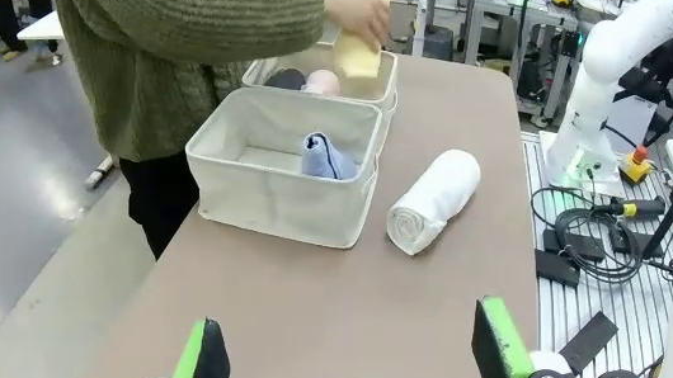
- Suppose a half-photo thumbnail must include the white roll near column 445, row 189. Which half, right or left, should it show?
a. right
b. left
- a. right
- If you guide a person facing the camera toward the white roll by clock directions, with 12 straight ahead, is it closer to 3 o'clock or 9 o'clock?
a. 3 o'clock
b. 9 o'clock
- b. 9 o'clock
